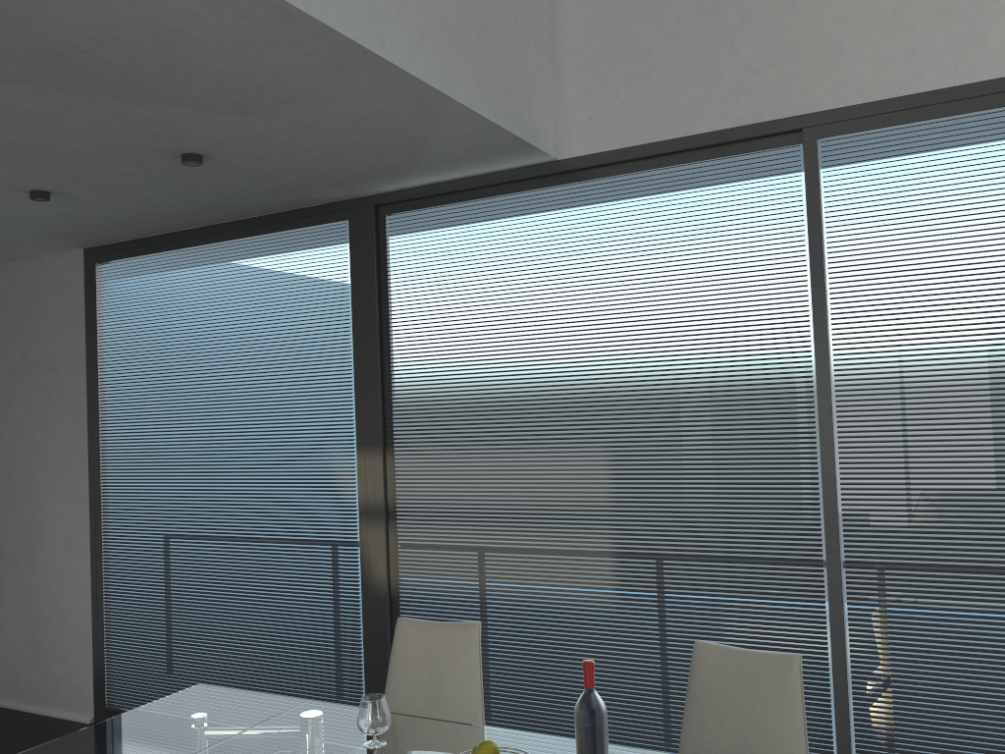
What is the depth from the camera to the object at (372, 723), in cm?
245.5
